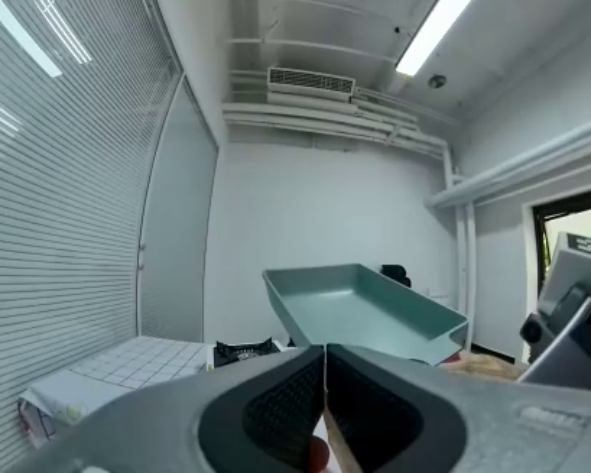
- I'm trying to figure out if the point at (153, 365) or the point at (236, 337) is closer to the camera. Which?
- The point at (153, 365).
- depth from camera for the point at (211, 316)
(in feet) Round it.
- 7 ft.
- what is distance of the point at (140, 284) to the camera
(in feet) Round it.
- 4 ft.
